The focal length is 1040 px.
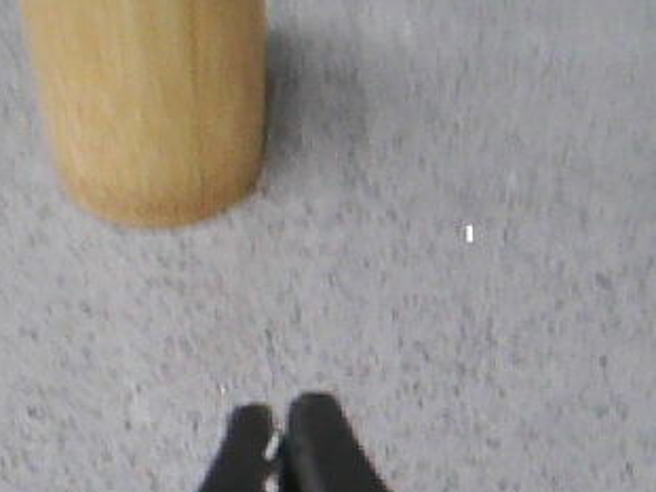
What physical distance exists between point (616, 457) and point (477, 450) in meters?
0.042

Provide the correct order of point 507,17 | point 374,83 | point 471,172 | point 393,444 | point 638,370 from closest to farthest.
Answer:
point 393,444 → point 638,370 → point 471,172 → point 374,83 → point 507,17

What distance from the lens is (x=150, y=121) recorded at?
325 millimetres

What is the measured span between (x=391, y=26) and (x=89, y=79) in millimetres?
177

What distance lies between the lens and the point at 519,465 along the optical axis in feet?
1.040

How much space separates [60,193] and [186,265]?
2.26 inches

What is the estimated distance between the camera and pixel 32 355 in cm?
32.9

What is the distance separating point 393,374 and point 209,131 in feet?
0.323

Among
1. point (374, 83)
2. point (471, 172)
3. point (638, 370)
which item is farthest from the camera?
point (374, 83)

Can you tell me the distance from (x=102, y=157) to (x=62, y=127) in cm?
1.7

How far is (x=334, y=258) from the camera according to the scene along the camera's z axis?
363 millimetres

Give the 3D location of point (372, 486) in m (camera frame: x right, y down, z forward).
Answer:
(0.004, 0.021, 0.095)

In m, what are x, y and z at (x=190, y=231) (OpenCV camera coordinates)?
(-0.049, -0.005, 0.367)

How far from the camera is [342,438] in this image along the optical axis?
0.105 m

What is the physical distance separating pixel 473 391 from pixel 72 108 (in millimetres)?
156

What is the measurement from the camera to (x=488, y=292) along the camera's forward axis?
1.176 feet

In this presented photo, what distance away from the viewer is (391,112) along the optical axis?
1.360ft

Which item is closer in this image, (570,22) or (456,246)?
(456,246)

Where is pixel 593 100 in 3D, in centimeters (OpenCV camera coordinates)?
(10.8, -5.9, 42.6)

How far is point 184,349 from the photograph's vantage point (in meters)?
0.335

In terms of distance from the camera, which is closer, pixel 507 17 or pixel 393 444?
pixel 393 444

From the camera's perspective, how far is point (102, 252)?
0.358 m
